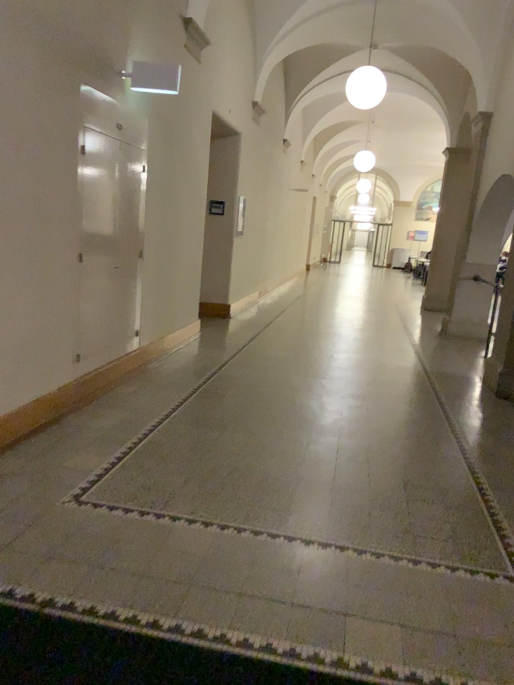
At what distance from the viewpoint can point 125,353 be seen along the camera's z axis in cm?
491

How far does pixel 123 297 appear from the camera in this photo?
186 inches

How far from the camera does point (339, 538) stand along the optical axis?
2.62 m

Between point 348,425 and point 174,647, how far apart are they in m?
2.50

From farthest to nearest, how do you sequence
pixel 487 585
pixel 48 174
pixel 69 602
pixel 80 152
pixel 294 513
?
pixel 80 152 > pixel 48 174 > pixel 294 513 > pixel 487 585 > pixel 69 602

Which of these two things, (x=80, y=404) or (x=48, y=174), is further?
(x=80, y=404)

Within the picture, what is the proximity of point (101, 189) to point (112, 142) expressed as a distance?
1.31ft

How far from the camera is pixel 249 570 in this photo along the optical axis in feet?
7.59

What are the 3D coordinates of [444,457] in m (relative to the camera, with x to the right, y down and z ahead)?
(1.23, 0.80, 3.71)

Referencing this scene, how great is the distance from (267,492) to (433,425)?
1890 millimetres

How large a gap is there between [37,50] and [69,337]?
1.75 meters

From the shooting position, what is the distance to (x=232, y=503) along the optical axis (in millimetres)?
2859

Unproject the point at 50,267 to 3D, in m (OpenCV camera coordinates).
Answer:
(-1.28, -0.42, 3.54)

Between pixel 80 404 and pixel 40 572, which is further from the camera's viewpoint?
pixel 80 404

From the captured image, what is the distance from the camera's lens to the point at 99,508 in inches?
106

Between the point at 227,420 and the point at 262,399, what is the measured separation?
2.00 ft

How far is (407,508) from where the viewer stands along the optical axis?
116 inches

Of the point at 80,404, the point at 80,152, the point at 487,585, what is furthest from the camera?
the point at 80,404

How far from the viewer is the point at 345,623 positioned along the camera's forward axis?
2049 mm

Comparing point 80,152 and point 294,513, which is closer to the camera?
point 294,513

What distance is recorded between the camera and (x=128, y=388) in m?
4.63

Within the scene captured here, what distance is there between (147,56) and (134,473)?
3.39 meters

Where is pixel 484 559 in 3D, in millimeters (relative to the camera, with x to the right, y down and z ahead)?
(1027, 1009, 2551)
